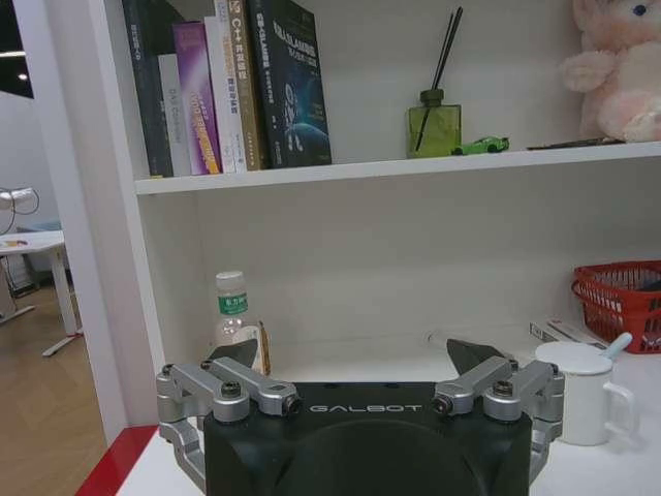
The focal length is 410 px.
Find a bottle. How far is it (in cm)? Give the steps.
Position in the image: (432, 123)
Edge pixels: (407, 123), (460, 123)
Size in the image = 460 - 407 = 53 px
Actual size ≈ 9.0 cm
Distance from the camera = focal length · actual size / size in the image = 410 · 9.0 / 53 = 69.6 cm
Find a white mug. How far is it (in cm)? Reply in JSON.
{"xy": [589, 423], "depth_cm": 46.5}
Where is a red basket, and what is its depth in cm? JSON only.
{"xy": [616, 307], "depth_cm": 67.2}
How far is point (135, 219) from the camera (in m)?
0.52
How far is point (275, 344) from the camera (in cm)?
81.8
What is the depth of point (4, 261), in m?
3.79
